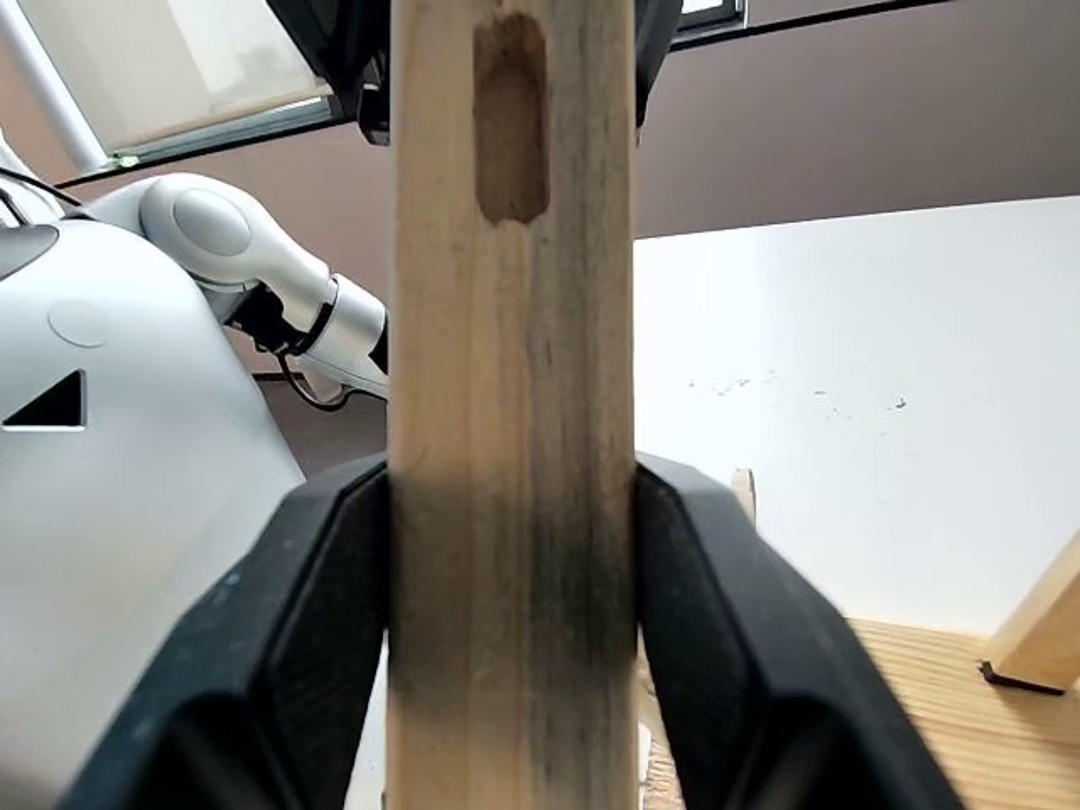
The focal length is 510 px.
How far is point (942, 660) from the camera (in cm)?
28.4
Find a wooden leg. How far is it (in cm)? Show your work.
Position in the image: (512, 404)
Edges: (390, 405), (631, 405)
Apparent size = 631 - 390 = 241 px
Real size: about 4.1 cm
Depth = focal length * real size / apparent size = 510 * 4.1 / 241 = 8.7 cm
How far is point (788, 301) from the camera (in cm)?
64.1
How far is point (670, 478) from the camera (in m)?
0.079
